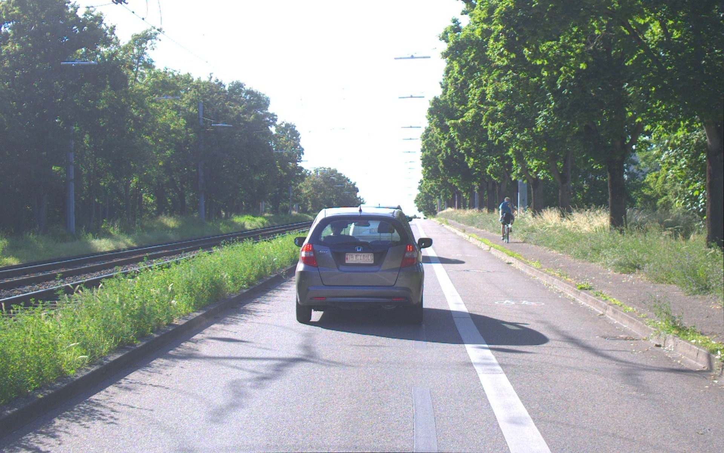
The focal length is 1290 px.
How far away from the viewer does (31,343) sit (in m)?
9.95

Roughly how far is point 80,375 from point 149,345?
234cm

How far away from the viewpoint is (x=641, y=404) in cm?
1025

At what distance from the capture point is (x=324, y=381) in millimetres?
11438

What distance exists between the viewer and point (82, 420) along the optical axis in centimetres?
920

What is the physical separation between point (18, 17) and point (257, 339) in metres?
52.3

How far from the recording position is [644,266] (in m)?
26.2

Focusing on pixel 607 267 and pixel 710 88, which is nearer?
pixel 710 88

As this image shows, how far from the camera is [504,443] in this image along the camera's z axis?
8484 mm

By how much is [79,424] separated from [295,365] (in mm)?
3715

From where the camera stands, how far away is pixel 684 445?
8534 millimetres

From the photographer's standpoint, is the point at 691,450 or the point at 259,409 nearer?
the point at 691,450

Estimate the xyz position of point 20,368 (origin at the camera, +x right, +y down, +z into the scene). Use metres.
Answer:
(-2.46, 1.06, 9.38)

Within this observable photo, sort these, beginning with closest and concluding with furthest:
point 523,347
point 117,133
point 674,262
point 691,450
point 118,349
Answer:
point 691,450
point 118,349
point 523,347
point 674,262
point 117,133

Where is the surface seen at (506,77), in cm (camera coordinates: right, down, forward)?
(548, -533, 4826)

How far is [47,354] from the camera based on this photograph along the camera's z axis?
10212mm

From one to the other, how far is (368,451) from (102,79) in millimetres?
58706

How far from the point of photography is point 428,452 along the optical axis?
26.5 feet

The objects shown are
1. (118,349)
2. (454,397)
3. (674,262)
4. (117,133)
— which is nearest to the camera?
(454,397)

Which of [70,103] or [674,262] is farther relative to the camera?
[70,103]

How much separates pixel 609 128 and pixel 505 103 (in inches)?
522

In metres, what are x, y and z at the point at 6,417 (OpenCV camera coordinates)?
(-2.35, 1.29, 8.59)

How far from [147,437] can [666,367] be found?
5.93 meters
